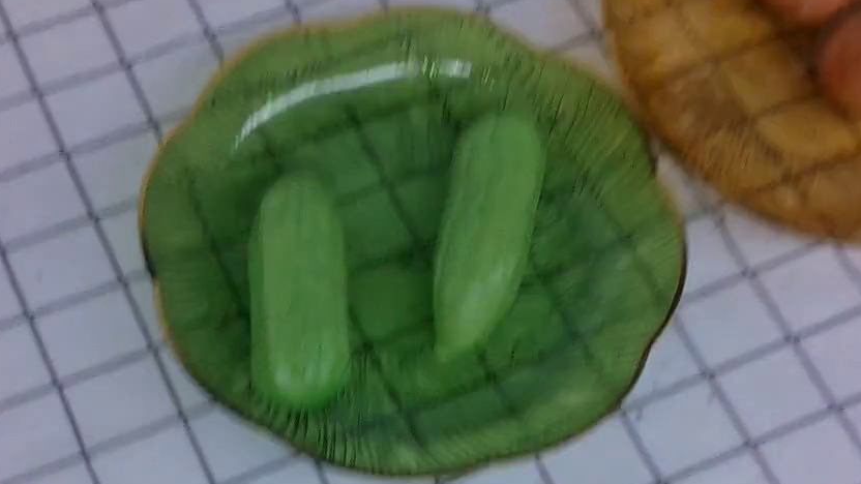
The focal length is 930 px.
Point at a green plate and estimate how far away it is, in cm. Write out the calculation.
Position in the image: (345, 101)
Edges: (184, 121), (640, 367)
Apparent size = √((640 − 184)² + (367 − 121)²) = 518 px
Real size ≈ 24.8 cm
Depth = focal length × real size ÷ apparent size = 930 × 24.8 ÷ 518 = 44.5 cm
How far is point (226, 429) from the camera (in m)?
0.45
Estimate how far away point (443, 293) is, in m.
0.43
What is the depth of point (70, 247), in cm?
46.9
